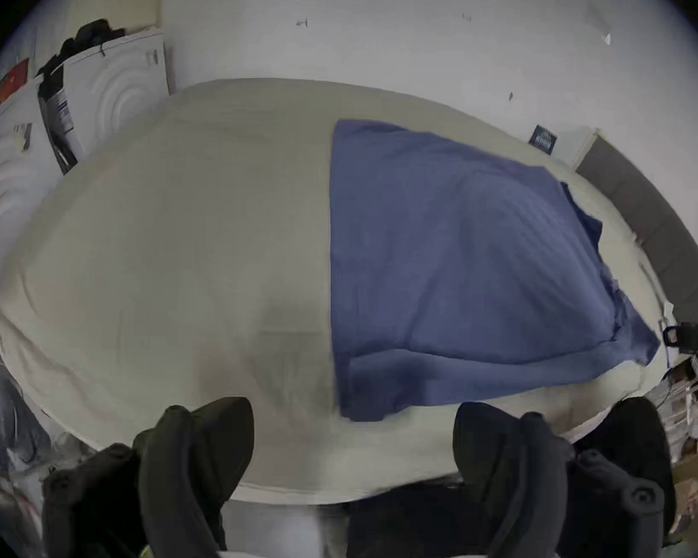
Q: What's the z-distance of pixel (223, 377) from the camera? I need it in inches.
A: 5.8
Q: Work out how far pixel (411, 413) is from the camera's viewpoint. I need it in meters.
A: 0.159
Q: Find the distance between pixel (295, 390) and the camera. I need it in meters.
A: 0.153
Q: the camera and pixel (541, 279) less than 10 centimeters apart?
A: no
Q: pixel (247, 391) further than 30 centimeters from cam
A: no
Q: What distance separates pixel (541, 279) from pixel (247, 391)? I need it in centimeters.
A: 35.6
